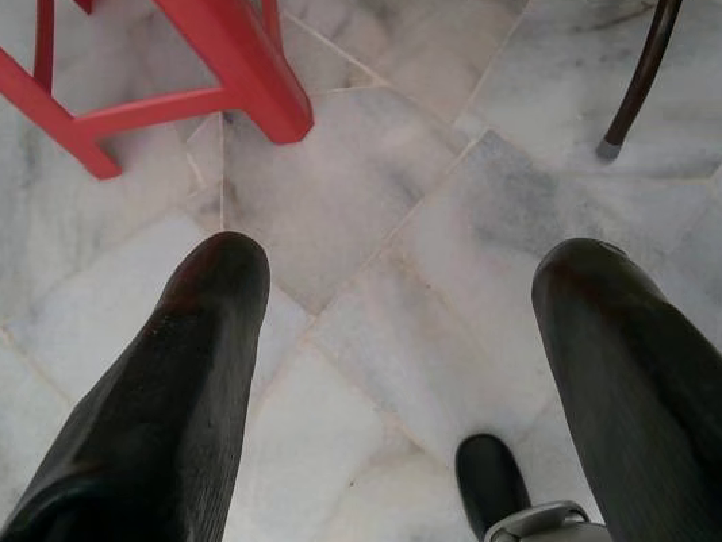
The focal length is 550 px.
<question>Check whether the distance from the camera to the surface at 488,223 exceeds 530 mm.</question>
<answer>Yep</answer>
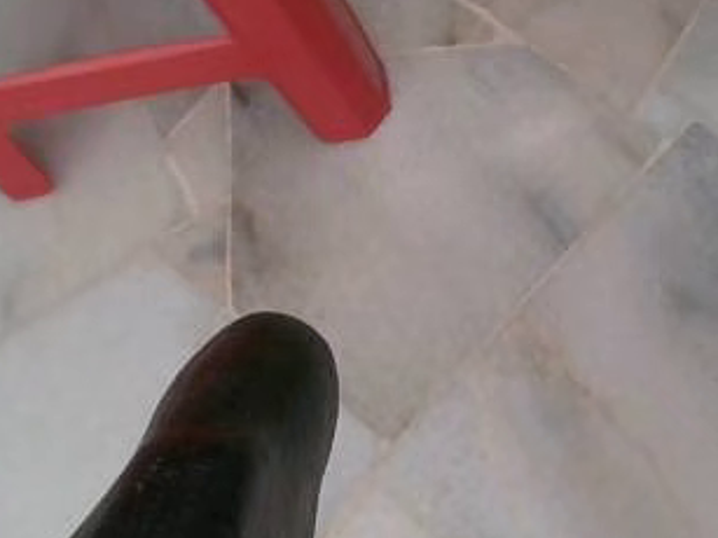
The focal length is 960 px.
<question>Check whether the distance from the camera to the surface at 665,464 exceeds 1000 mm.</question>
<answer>Nope</answer>
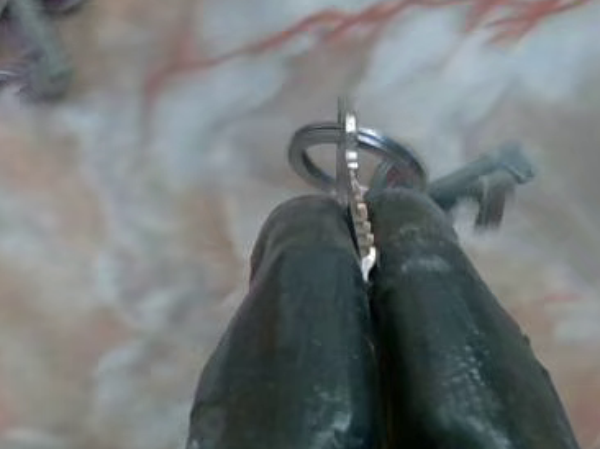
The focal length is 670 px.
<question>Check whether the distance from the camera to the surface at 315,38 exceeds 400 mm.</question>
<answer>Nope</answer>
